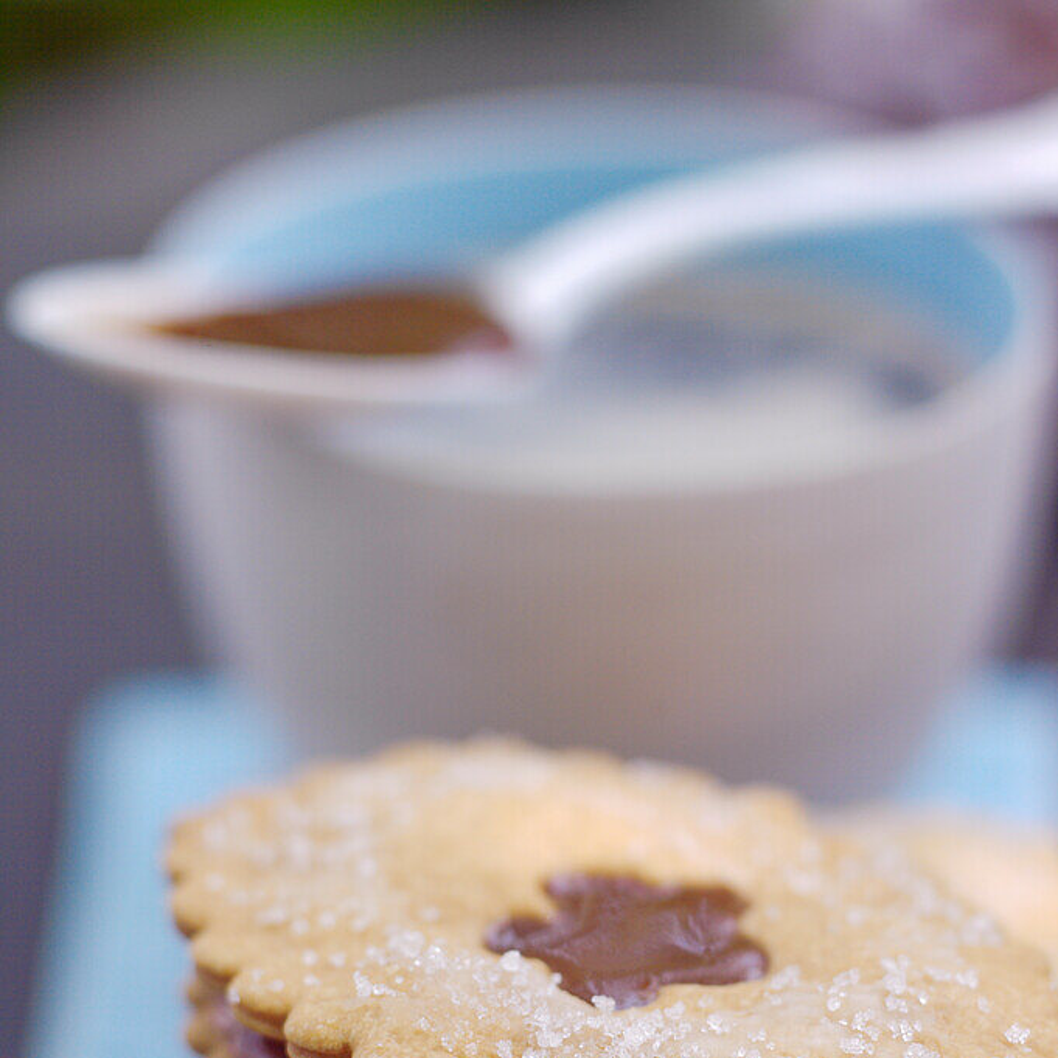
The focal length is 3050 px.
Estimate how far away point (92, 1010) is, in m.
0.28
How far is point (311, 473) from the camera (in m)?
0.28
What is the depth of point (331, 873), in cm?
22.5
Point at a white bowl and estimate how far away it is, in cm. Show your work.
Pixel: (612, 567)
Edges: (160, 410), (1037, 547)
Apparent size = sqrt((1037 - 160)^2 + (547 - 410)^2) = 888 px
Physical size ≈ 8.5 cm
Distance = focal length * physical size / apparent size = 3050 * 8.5 / 888 = 29.2 cm
